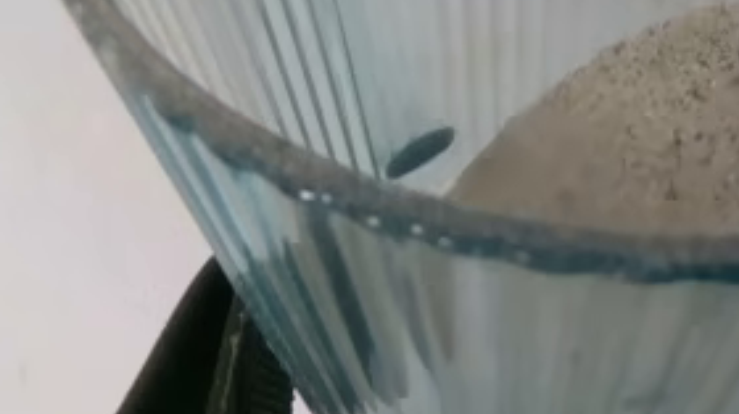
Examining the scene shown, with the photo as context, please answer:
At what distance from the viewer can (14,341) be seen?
42.4cm

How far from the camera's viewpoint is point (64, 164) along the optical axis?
14.71 inches

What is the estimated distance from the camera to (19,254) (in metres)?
0.396

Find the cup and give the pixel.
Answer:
(610, 349)

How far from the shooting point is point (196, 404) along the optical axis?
0.300ft

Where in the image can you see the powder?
(703, 112)
